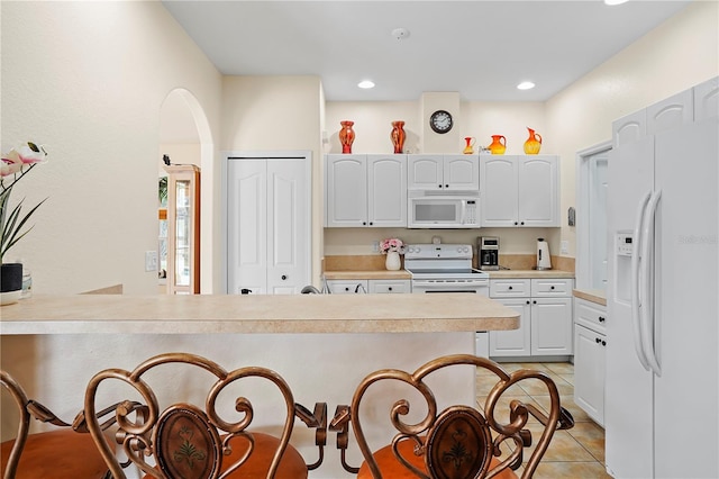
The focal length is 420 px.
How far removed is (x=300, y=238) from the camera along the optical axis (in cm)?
394

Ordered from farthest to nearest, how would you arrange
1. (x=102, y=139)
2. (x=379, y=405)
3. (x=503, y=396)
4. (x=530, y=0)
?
(x=503, y=396) > (x=530, y=0) > (x=102, y=139) > (x=379, y=405)

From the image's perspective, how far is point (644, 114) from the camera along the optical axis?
251cm

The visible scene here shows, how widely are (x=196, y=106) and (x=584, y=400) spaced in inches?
143

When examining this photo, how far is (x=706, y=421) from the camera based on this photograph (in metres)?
1.58

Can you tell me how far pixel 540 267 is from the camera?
456 centimetres

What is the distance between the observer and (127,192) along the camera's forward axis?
2.30 metres

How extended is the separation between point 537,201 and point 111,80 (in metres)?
3.97

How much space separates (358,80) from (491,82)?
1315 mm

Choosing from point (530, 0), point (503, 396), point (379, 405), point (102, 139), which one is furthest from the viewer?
point (503, 396)

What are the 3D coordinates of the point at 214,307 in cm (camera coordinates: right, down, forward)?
(-47, 22, 134)

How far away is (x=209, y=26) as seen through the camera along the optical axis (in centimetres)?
298

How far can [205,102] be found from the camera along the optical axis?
3.47m

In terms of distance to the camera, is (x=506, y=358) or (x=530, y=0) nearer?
(x=530, y=0)

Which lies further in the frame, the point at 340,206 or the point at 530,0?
the point at 340,206

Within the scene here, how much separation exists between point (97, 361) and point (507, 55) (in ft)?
11.6

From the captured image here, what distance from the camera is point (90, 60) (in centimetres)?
196

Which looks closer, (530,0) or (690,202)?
(690,202)

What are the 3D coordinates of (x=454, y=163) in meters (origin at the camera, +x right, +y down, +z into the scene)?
(1.00, -0.80, 4.40)

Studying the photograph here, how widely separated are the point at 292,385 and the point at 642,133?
253 cm

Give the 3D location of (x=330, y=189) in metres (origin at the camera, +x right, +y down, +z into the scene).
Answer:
(-0.30, -0.53, 4.39)

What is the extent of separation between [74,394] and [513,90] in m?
4.42

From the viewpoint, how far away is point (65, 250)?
181cm
